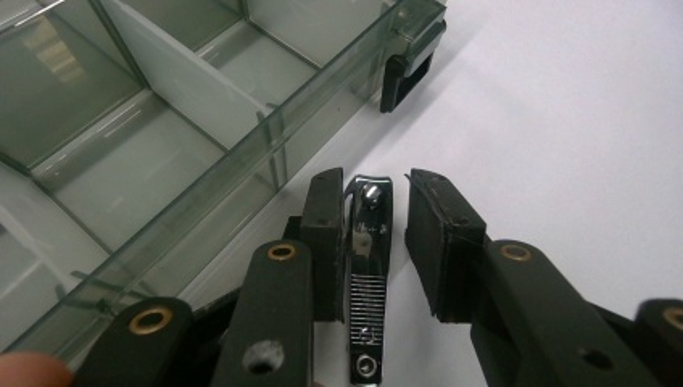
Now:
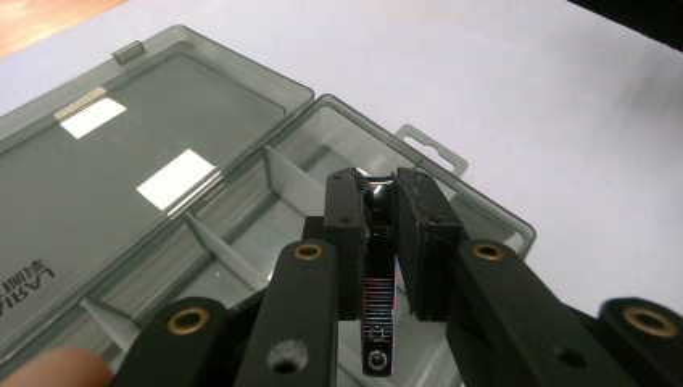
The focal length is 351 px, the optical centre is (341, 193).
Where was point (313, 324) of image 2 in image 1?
on the gripper
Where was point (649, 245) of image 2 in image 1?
[652, 31]
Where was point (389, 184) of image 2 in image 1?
on the gripper
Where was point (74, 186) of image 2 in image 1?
out of view
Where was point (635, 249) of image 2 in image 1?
[632, 34]
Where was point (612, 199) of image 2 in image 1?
out of view
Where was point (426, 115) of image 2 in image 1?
out of view
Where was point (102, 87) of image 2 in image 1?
out of view
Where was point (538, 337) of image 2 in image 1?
on the gripper
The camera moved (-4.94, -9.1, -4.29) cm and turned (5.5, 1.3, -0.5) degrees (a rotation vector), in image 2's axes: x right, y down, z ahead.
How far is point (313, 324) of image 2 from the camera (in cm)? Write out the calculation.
In image 1: it moves with the camera, so can't triangulate
Depth by eye ≈ 5.4 cm
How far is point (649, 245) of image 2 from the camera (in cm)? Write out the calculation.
In image 1: (652, 31)
Lens distortion: small
Corrected for the turn = (652, 31) rotated by (-5.5, -1.3, 0.5) degrees = (628, 75)
Parallax in y = 75 − 245 = -170 px
Pixels from centre = 75 − 193 = -118 px
Depth = (focal length × move down − pixels from centre × move ahead) / parallax = (351 × (-9.1) − (-118) × (-4.29)) / (-170) = (-3194.1 − 506.22) / (-170) = -3700.32 / (-170) = 21.8 cm
